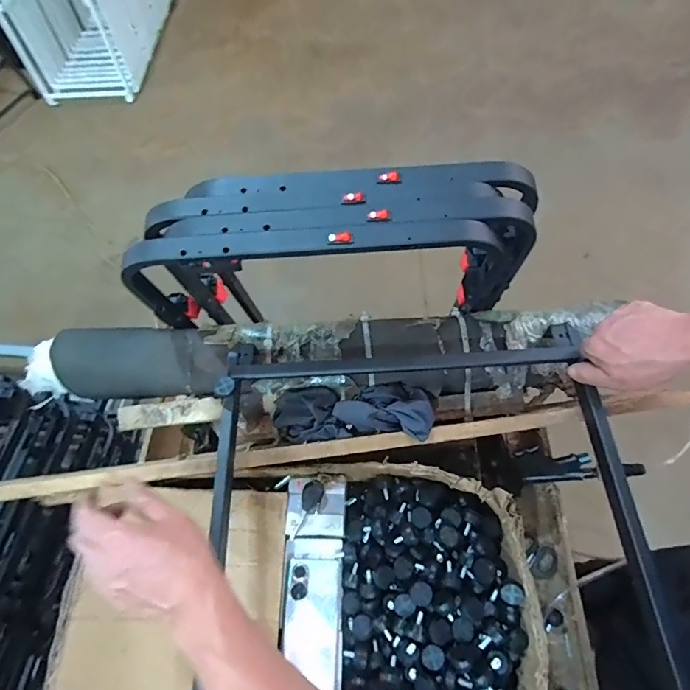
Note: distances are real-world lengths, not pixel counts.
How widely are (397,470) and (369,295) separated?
145.9cm

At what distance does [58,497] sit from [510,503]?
2.042ft

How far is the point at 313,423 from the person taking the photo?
0.620 metres

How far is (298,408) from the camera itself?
635 millimetres

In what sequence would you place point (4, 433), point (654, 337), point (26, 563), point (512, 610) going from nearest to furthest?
point (654, 337)
point (512, 610)
point (4, 433)
point (26, 563)

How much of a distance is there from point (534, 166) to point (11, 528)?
2697 millimetres

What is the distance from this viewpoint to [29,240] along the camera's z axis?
7.744 ft

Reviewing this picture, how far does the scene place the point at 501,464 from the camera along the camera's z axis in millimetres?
757

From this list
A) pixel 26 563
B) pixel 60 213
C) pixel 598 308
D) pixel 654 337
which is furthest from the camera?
pixel 60 213

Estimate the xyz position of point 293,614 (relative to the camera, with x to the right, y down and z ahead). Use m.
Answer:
(-0.072, 0.372, 0.599)

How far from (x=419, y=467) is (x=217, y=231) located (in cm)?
40.9

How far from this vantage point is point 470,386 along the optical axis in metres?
0.654

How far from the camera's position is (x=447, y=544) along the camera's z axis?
1.906ft

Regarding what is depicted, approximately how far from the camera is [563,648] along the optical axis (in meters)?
0.653

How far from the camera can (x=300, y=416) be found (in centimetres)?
63.3

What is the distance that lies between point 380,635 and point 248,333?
45.5cm

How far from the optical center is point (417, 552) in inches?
23.16

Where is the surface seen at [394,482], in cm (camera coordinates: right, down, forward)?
(7.3, 20.2, 63.7)

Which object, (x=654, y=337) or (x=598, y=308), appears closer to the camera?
(x=654, y=337)

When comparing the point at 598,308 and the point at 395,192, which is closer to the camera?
the point at 395,192

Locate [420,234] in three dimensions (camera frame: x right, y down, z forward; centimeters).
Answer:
(8.6, -12.6, 49.2)

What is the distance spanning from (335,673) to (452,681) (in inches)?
5.81

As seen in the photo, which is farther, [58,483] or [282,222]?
[58,483]
